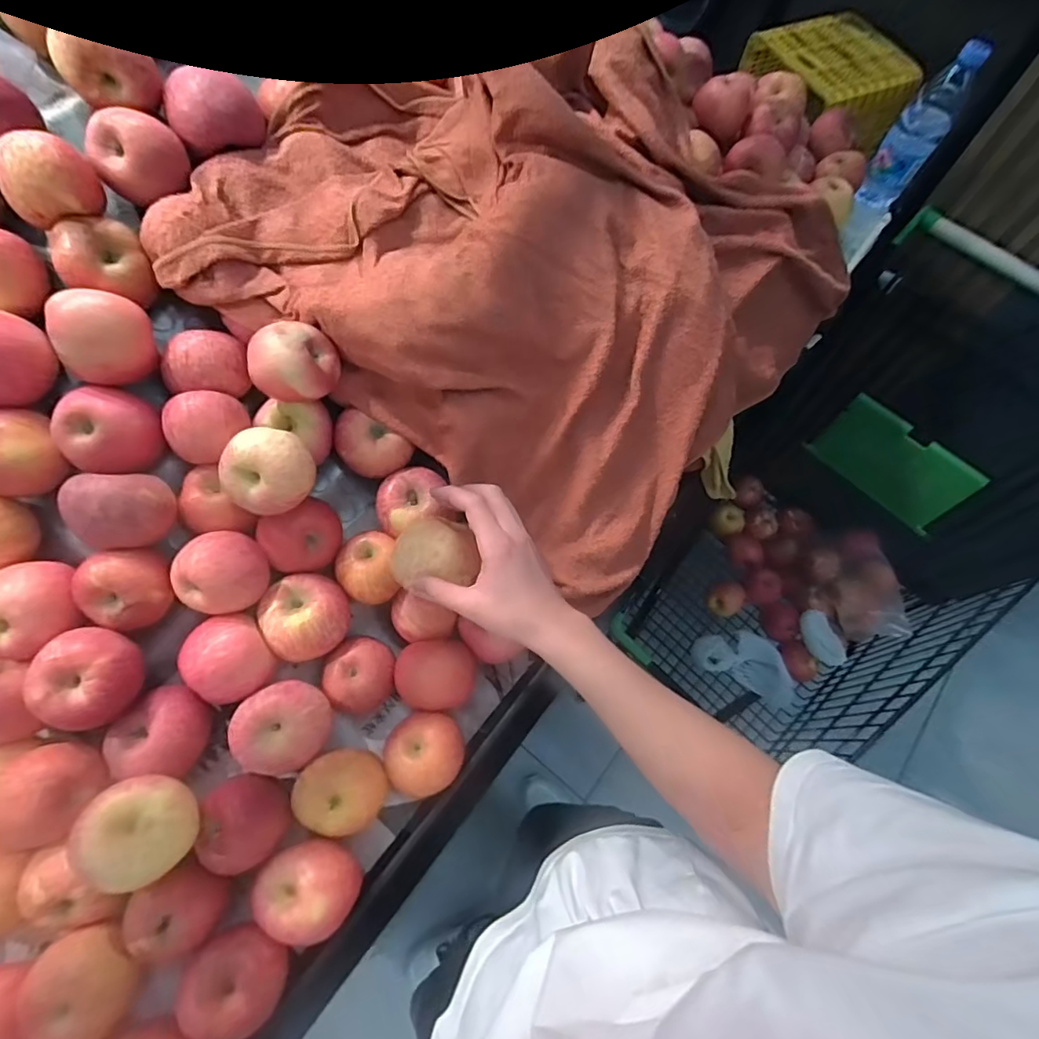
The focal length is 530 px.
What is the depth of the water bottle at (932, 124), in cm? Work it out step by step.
Edges: (987, 41), (863, 204)
Real size ~ 28.6 cm
Size in pixels = sqrt((987 - 863)**2 + (204 - 41)**2) = 205 px
Distance = focal length * real size / size in pixels = 530 * 28.6 / 205 = 73.9 cm
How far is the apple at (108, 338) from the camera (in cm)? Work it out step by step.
Edges: (47, 337), (154, 337)
Real size ~ 9.2 cm
Size in pixels = 154 - 47 = 107 px
Distance = focal length * real size / size in pixels = 530 * 9.2 / 107 = 45.6 cm
